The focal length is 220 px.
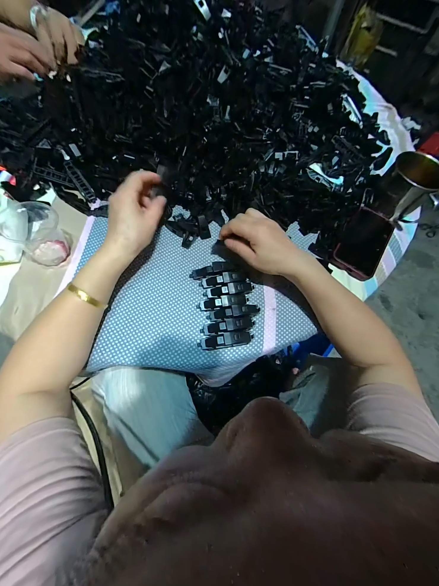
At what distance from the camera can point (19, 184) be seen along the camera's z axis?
396 mm

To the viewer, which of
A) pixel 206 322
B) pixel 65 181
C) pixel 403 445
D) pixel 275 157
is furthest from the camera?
pixel 275 157

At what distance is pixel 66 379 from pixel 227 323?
21.7cm

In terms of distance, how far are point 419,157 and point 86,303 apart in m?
0.590

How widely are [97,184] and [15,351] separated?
31.0 centimetres

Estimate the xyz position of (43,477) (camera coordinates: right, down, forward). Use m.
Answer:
(-0.154, 0.161, 0.190)

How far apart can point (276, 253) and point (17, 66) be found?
666 millimetres

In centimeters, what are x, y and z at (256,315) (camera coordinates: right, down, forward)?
(5.8, 3.5, 34.0)

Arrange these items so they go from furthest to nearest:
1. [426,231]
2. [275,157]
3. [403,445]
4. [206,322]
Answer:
[426,231] > [275,157] > [206,322] > [403,445]

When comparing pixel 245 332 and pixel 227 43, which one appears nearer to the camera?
pixel 245 332

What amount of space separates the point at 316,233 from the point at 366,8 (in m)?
2.510

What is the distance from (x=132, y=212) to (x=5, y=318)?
24.2cm

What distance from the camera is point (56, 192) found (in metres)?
0.403

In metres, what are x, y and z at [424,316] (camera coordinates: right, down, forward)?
(1.116, 0.127, 1.181)

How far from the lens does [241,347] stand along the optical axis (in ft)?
1.057

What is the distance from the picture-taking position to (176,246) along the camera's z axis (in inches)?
15.09

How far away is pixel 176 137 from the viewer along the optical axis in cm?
41.8

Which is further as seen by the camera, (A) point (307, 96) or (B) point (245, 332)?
(A) point (307, 96)

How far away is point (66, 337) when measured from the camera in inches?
10.55

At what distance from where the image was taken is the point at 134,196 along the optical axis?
0.285 meters

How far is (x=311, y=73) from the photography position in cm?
47.4

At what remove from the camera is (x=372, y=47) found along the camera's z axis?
1.629 meters

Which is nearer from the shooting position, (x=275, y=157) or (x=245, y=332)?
(x=245, y=332)
